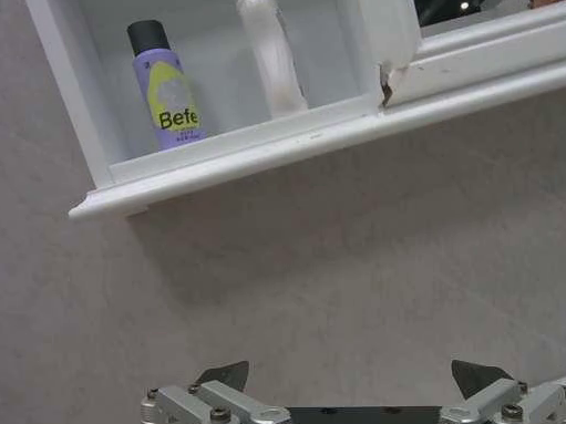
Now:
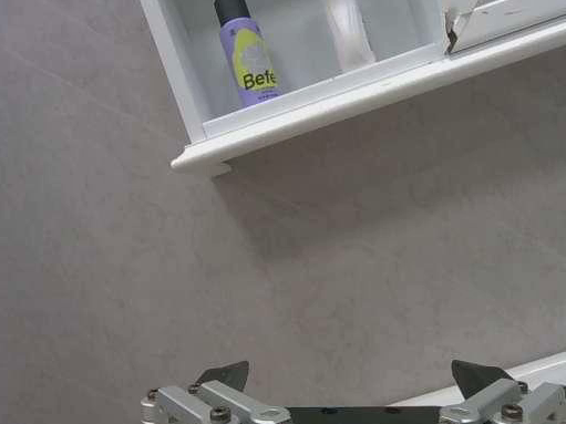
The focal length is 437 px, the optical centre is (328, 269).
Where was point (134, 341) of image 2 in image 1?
[33, 396]
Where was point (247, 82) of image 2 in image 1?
[164, 121]
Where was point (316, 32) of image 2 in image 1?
[246, 66]
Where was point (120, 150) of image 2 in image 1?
[17, 181]
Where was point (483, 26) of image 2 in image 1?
[418, 82]
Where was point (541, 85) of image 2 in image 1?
[477, 136]
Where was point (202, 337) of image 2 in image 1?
[113, 390]
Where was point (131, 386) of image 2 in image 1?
out of view
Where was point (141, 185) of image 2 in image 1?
[42, 222]
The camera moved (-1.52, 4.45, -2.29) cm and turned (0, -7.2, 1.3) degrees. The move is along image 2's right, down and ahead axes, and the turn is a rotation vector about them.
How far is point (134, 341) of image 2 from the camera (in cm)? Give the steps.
In image 1: (33, 396)
Lens distortion: small
Corrected for the turn = (33, 396) rotated by (0, 7.2, -1.3) degrees = (110, 393)
Shift in y = 393 - 341 = 52 px
Pixels from centre = 393 - 269 = 124 px
Depth = (focal length * move down - pixels from centre * move ahead) / shift = (437 * 4.45 - 124 * (-2.29)) / 52 = (1944.65 - (-283.96)) / 52 = 2228.61 / 52 = 42.9 cm
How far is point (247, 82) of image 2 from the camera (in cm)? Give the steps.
In image 1: (164, 121)
Lens distortion: small
Corrected for the turn = (164, 121) rotated by (0, 7.2, -1.3) degrees = (221, 130)
Shift in y = 130 - 82 = 48 px
Pixels from centre = 130 - 269 = -139 px
Depth = (focal length * move down - pixels from centre * move ahead) / shift = (437 * 4.45 - (-139) * (-2.29)) / 48 = (1944.65 - 318.31) / 48 = 1626.34 / 48 = 33.9 cm
